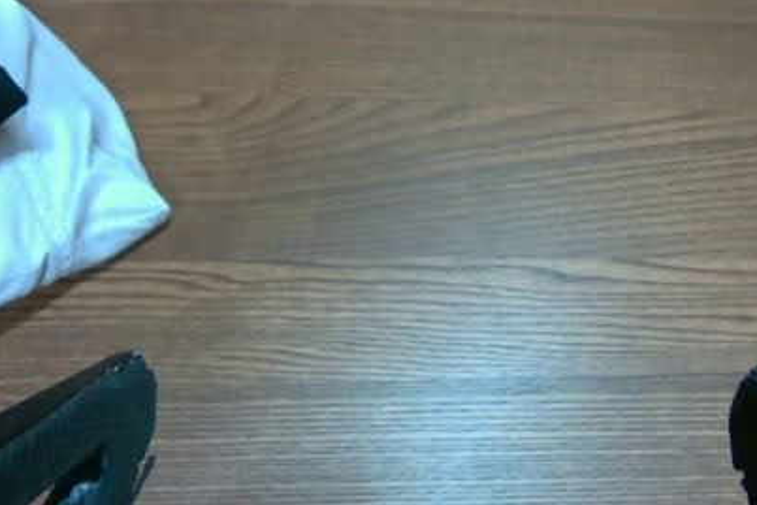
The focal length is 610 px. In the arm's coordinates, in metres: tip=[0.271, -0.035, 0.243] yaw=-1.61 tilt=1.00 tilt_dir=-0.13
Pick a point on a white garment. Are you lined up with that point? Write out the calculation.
White garment: at (29, 210)
Spot straight below the gripper: (377, 491)
Offset right in the picture ≈ -0.186 m
Offset up in the picture ≈ 0.121 m
Picture right, in the arm's axes = (cos(yaw), sin(yaw)) = (cos(-1.61), sin(-1.61)) = (-0.039, -0.999)
Picture up, in the arm's axes = (-sin(yaw), cos(yaw)) = (0.999, -0.039)
Move = offset right × picture right + offset up × picture up = -0.186 × (-0.039, -0.999) + 0.121 × (0.999, -0.039) = (0.128, 0.181) m
Target = tip + move = (0.271, -0.035) + (0.128, 0.181) = (0.399, 0.146) m
Length of the move = √(0.128² + 0.181²) = 0.222 m
Lined up (within 0.02 m)? 0.222 ≥ 0.02, so no
